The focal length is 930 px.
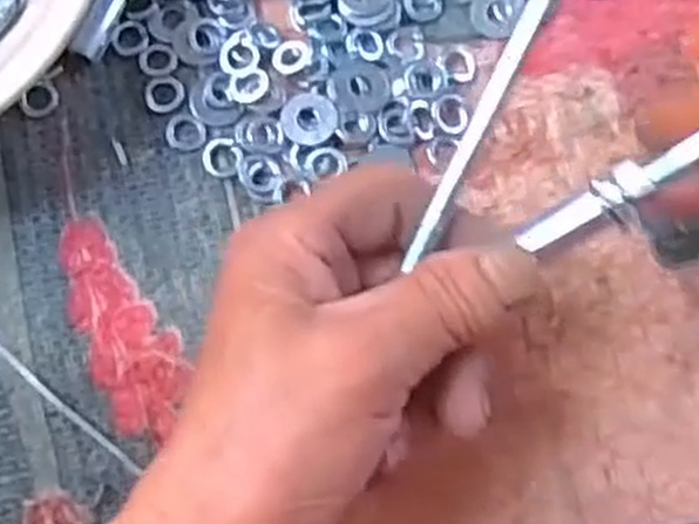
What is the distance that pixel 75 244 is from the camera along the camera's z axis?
292 mm

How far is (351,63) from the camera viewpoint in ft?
1.041

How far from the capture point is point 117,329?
0.287m

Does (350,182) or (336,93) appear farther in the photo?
(336,93)

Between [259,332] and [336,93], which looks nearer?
[259,332]

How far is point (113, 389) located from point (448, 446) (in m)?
0.108

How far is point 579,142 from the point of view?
32.6 cm

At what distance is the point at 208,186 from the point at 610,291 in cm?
13.0

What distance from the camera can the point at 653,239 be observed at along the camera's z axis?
0.318 m

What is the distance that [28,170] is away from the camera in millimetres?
295

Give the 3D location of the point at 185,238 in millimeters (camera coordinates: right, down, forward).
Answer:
(-54, -8, 298)

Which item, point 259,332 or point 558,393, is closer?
point 259,332

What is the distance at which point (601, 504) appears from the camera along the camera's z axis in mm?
318

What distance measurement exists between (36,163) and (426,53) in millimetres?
138

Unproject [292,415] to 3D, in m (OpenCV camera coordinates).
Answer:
(-0.015, 0.035, 0.223)

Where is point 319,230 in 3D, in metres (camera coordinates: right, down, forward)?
(-0.009, -0.009, 0.247)

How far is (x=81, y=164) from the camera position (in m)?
0.299

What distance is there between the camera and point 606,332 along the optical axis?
31.4 cm

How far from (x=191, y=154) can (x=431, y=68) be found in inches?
3.41

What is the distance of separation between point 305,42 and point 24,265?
0.396ft

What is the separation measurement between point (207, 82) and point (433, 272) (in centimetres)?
11.4
